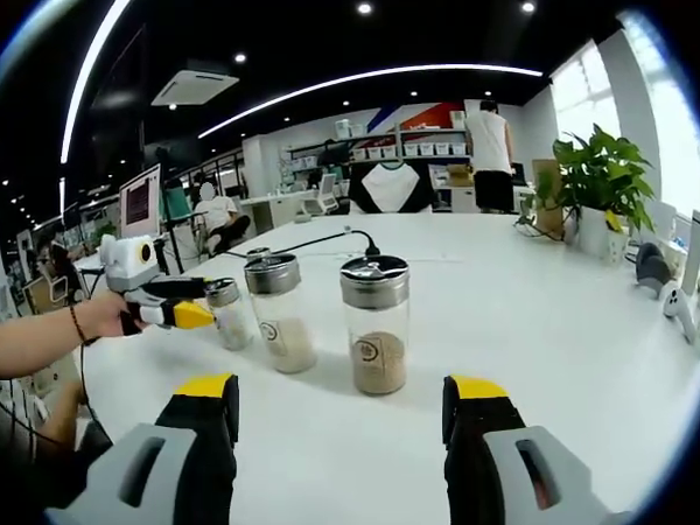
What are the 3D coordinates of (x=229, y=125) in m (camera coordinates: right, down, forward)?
(-2.846, -3.324, 4.734)

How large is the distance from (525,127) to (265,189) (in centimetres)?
602.6

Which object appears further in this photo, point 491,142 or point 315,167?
point 315,167

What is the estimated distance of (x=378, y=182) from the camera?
1.30 m

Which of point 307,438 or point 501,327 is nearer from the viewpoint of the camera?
point 307,438

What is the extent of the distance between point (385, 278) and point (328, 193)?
3.28 m

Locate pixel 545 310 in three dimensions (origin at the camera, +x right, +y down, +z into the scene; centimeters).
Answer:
(29.3, 6.9, 27.7)

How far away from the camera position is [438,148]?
4.12m

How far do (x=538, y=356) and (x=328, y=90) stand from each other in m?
5.37

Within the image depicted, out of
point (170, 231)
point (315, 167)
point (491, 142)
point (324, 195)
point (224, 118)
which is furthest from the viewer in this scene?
point (315, 167)

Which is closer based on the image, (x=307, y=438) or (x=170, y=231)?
(x=307, y=438)

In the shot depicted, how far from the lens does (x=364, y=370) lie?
7.76 inches

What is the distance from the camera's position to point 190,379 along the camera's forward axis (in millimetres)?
228

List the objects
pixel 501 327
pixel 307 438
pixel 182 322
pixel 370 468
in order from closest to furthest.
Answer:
pixel 370 468
pixel 307 438
pixel 182 322
pixel 501 327

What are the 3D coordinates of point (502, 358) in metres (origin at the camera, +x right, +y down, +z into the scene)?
(0.169, 0.104, 0.219)

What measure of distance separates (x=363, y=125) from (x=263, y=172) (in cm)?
257.3

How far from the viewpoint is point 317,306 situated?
0.38 meters

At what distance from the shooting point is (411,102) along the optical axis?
424.4 cm

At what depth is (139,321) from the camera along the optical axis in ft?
0.71

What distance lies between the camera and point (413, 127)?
440.0cm

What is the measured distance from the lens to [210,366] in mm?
252

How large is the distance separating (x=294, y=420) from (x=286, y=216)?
3.50 m

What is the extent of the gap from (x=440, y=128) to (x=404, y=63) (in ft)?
5.36
